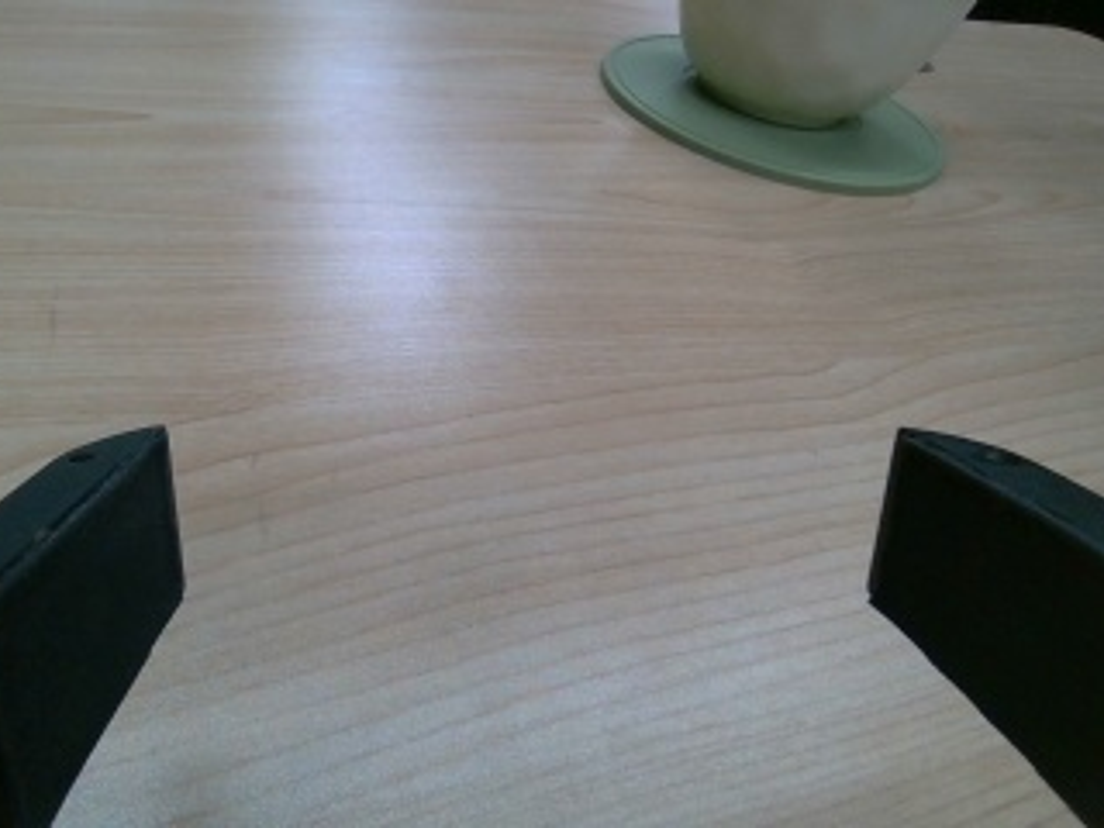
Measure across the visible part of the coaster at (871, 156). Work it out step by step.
True size ≈ 15.1 cm
Edges: (601, 69), (937, 172)
Size in the image = √((937 - 601)² + (172 - 69)²) = 351 px
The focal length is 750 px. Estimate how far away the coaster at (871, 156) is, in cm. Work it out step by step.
Depth = focal length × true size / size in the image = 750 × 15.1 / 351 = 32.3 cm
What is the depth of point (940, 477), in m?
0.08
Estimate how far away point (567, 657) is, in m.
0.14
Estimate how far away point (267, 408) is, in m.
0.17
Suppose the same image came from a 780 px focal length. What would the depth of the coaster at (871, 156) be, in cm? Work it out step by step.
Depth = focal length × true size / size in the image = 780 × 15.1 / 351 = 33.6 cm
